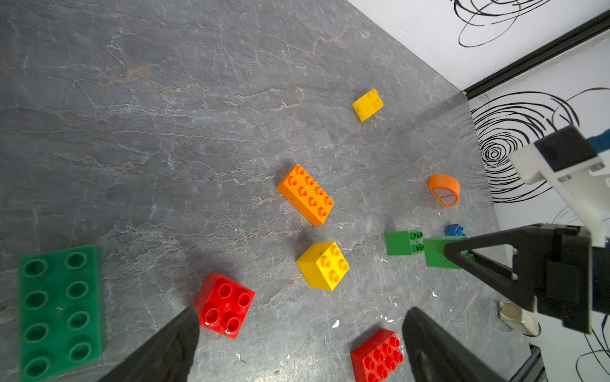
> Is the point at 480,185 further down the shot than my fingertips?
no
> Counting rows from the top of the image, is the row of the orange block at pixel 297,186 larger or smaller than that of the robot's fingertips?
smaller
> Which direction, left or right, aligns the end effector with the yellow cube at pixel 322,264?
right
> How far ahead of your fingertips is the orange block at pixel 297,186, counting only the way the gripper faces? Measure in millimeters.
approximately 146 millimeters
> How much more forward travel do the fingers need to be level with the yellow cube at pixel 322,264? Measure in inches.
approximately 3.5 inches
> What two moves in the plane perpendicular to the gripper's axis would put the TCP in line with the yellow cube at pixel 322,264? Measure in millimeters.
right by 19 millimeters, down by 58 millimeters
